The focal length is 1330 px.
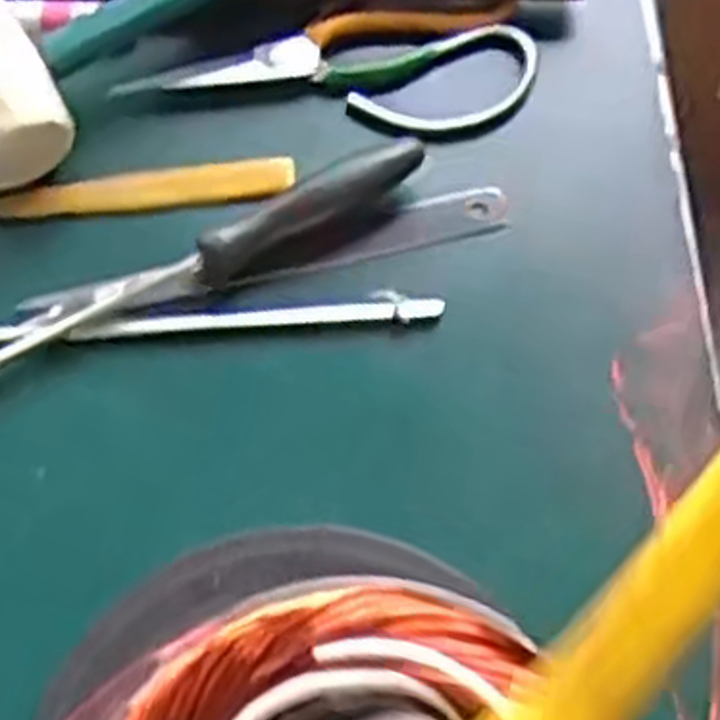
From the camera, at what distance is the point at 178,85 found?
0.58m

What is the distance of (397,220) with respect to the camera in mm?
561

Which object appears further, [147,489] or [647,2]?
[647,2]

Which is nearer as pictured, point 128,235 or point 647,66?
point 128,235

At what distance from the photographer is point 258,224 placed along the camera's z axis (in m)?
0.55

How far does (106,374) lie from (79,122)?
0.12 metres

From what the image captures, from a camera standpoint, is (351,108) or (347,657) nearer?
(347,657)

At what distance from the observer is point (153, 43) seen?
1.886ft

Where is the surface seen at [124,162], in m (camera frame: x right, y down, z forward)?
(-0.103, -0.086, 0.577)

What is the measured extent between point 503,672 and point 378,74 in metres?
0.34

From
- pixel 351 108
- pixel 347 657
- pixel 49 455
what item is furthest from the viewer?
pixel 351 108

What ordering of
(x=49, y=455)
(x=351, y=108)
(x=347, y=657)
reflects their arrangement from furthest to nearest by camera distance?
(x=351, y=108)
(x=49, y=455)
(x=347, y=657)

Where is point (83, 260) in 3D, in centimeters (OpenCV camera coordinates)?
(-11.6, -4.2, 55.8)

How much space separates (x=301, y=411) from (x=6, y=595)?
0.14 metres

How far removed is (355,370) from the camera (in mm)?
552

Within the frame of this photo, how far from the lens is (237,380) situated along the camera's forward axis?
0.54 metres

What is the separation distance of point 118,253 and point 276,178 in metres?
0.07

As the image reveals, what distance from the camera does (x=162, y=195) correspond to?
0.57 m

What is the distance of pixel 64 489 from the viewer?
524 mm

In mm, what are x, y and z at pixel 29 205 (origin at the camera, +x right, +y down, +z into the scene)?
(-141, -66, 563)

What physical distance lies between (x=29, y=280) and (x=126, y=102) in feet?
0.29

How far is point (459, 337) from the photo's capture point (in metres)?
0.56

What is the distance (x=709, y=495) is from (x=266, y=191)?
1.047 ft
